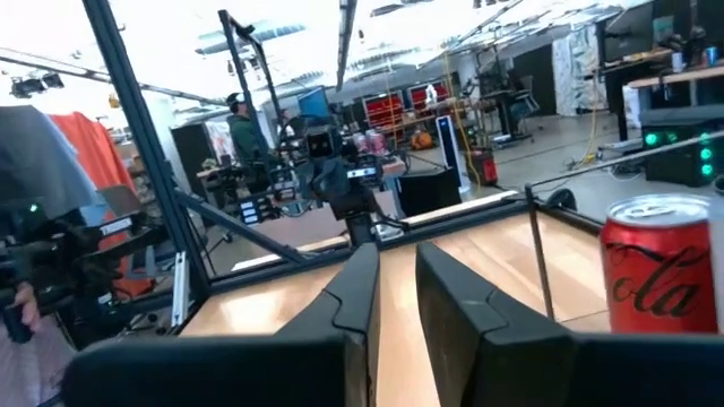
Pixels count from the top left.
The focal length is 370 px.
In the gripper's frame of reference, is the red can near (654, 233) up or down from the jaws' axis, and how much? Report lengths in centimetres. 3.1 cm down.
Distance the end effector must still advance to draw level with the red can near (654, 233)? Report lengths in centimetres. 9.0 cm.
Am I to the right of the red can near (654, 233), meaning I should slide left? No.
